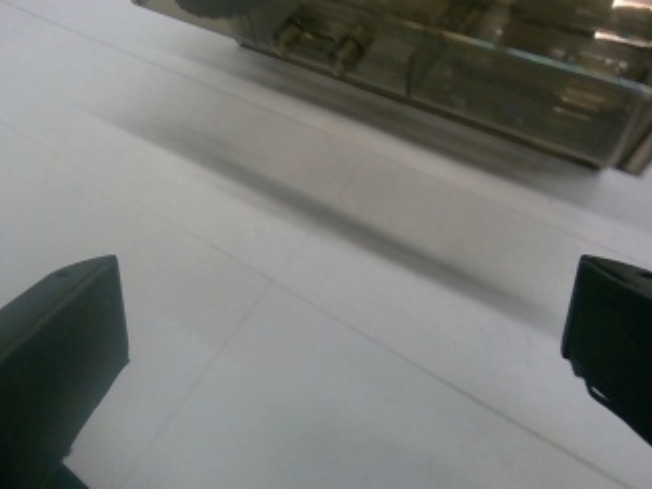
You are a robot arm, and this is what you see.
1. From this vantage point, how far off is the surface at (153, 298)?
approximately 0.205 m
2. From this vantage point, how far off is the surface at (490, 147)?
approximately 0.241 m
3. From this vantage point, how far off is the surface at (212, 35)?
approximately 0.307 m
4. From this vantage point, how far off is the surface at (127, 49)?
approximately 0.305 m
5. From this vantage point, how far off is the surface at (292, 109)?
approximately 0.264 m
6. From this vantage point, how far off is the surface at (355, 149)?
approximately 0.245 m
